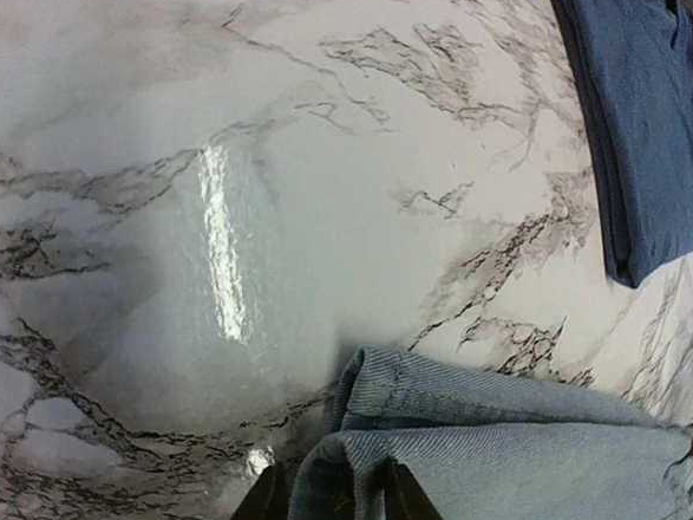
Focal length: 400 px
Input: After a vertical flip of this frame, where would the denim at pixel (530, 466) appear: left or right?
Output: right
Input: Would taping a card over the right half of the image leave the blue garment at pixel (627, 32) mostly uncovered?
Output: no
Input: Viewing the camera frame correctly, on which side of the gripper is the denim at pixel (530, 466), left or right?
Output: right
